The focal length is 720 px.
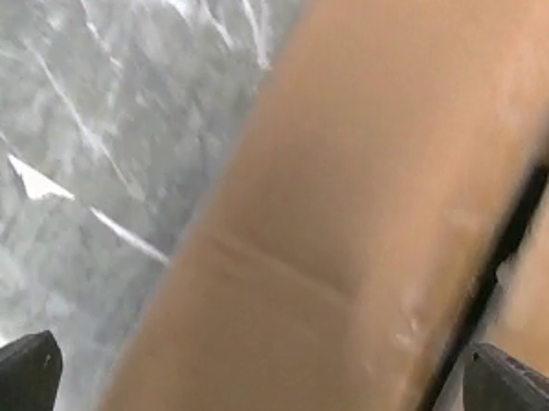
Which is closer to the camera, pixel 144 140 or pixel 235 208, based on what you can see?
pixel 235 208

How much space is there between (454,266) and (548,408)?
3.95 inches

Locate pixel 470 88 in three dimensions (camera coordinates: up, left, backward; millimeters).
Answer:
(33, -57, -210)

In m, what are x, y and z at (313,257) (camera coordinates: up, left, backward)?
(-0.014, -0.010, -0.195)

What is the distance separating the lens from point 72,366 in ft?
0.912

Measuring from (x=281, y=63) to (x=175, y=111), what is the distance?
10.8 centimetres

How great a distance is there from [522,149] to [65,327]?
181 mm

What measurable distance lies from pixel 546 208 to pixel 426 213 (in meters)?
0.035

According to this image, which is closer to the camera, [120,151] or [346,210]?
[346,210]

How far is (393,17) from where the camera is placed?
0.208 m

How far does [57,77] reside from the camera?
0.957 ft

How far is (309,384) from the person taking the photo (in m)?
0.190

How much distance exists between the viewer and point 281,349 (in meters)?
0.190

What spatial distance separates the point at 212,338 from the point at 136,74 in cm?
14.7

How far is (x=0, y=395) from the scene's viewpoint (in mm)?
119

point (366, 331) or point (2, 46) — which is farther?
point (2, 46)

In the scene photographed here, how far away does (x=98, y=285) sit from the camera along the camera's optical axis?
11.19 inches

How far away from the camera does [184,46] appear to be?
0.996ft

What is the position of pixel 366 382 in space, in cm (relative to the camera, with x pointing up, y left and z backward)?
(-4.8, -2.5, -19.3)

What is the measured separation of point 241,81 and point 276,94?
0.365 ft

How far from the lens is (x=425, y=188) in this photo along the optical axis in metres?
0.204
